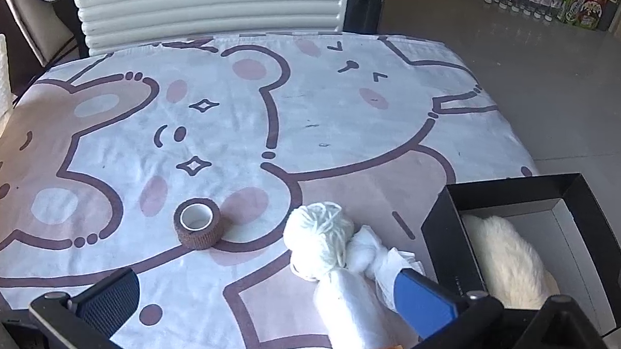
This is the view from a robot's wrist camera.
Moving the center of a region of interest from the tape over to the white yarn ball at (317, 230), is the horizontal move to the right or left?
right

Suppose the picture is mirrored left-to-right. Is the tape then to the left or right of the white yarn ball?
right

